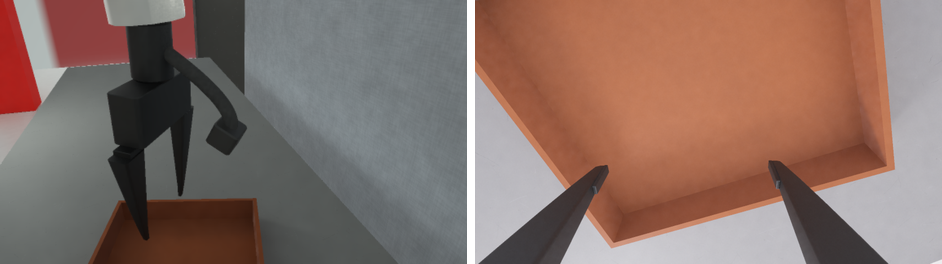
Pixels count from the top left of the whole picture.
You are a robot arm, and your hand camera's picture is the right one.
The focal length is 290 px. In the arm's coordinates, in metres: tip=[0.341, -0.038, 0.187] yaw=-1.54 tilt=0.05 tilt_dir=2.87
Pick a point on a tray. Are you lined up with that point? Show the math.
Tray: pixel (690, 99)
Where the gripper would land: (696, 90)
Gap right in the image ≈ -0.005 m
Gap up in the image ≈ -0.009 m
Image right, in the arm's axes = (cos(yaw), sin(yaw)) = (cos(-1.54), sin(-1.54)) = (0.031, -1.000)
Image up, in the arm's axes = (-sin(yaw), cos(yaw)) = (1.000, 0.031)
Move = gap right × image right + gap up × image up = -0.005 × (0.031, -1.000) + (-0.009) × (1.000, 0.031) = (-0.009, 0.005) m
Target = tip + move = (0.341, -0.038) + (-0.009, 0.005) = (0.332, -0.033) m
Distance to move = √((-0.009)² + 0.005²) = 0.010 m
Lined up (within 0.02 m)? 0.010 < 0.02, so yes
